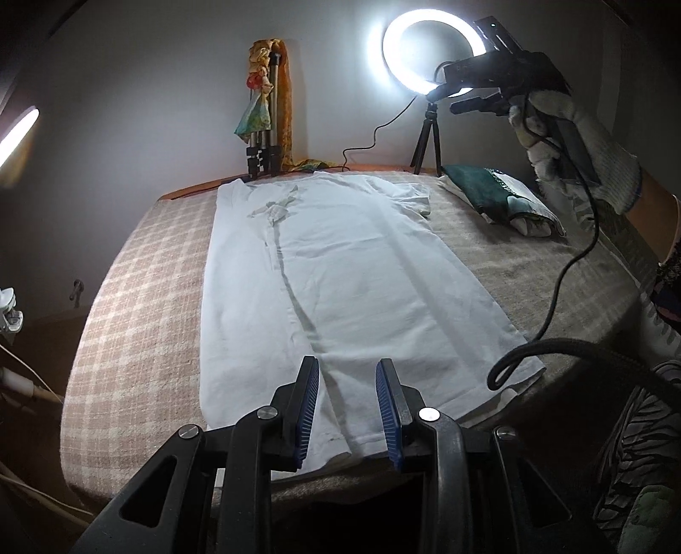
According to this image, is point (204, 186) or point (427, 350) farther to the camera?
point (204, 186)

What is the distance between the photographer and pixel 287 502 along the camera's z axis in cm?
13.8

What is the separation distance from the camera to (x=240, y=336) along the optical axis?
0.227 meters

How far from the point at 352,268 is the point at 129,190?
0.650m

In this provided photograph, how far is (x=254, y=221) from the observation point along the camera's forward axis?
14.75 inches

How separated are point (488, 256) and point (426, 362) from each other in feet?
0.790

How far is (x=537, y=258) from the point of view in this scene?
0.375 m

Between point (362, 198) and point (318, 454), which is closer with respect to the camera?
point (318, 454)

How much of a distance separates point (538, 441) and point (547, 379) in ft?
0.251

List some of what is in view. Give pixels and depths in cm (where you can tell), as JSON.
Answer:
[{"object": "bed", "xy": [141, 307], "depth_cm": 25.5}, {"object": "ring light", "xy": [430, 51]}, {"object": "tripod", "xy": [274, 124], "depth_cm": 48.0}]

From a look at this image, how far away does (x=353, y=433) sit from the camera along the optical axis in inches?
6.76

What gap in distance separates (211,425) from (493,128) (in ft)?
3.371

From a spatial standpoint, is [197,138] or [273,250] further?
[197,138]

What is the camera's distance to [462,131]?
0.648m

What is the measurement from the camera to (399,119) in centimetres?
58.0

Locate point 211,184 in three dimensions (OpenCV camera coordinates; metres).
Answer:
(-0.317, -0.263, 0.530)

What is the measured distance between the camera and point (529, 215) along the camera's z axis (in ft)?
1.403

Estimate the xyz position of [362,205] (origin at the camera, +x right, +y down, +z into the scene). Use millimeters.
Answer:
(33, -156, 440)
